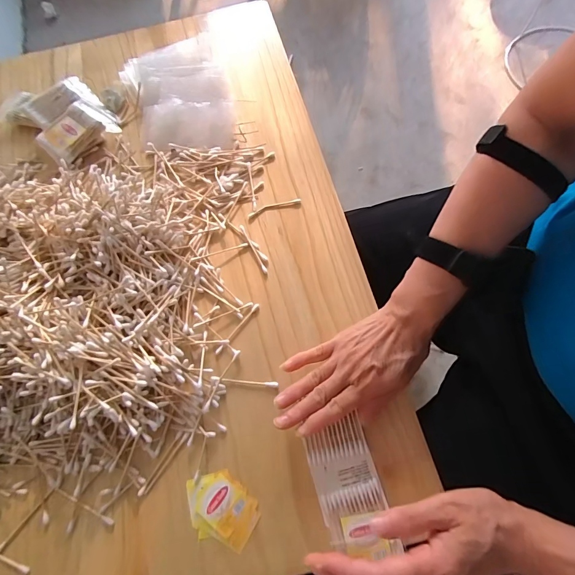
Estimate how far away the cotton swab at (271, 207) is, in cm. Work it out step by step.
Edges: (248, 214), (301, 201)
Physical span ≈ 7.1 cm
Apparent span = √((301 − 248)² + (214 − 201)²) = 55 px
Focal length ≈ 360 px
Distance from the camera = focal length × physical span ÷ apparent span = 360 × 7.1 ÷ 55 = 46.5 cm
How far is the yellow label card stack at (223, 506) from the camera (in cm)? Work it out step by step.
Edges: (226, 471), (227, 546)
Physical span ≈ 7.4 cm
Apparent span = √((227 − 226)² + (546 − 471)²) = 75 px
Distance from the camera = focal length × physical span ÷ apparent span = 360 × 7.4 ÷ 75 = 35.5 cm
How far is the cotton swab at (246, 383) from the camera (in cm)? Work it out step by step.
Edges: (221, 381), (279, 385)
Physical span ≈ 6.3 cm
Apparent span = √((279 − 221)² + (385 − 381)²) = 58 px
Distance from the camera = focal length × physical span ÷ apparent span = 360 × 6.3 ÷ 58 = 39.1 cm
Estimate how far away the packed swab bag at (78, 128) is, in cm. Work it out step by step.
Edges: (45, 151), (109, 111)
Physical span ≈ 10.4 cm
Apparent span = √((109 − 45)² + (151 − 111)²) = 75 px
Distance from the camera = focal length × physical span ÷ apparent span = 360 × 10.4 ÷ 75 = 49.9 cm
